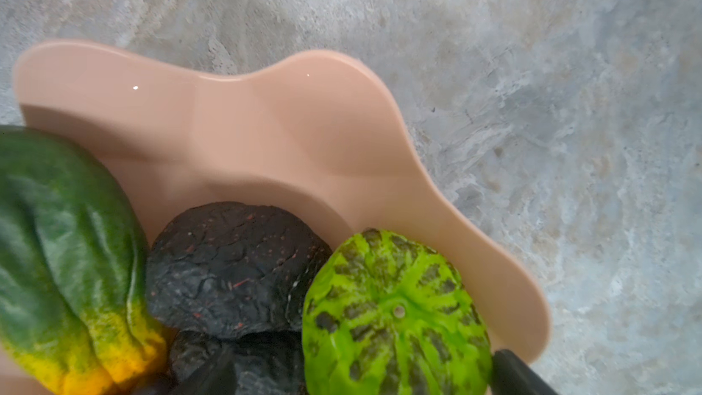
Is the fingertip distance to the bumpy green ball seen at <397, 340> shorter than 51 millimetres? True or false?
true
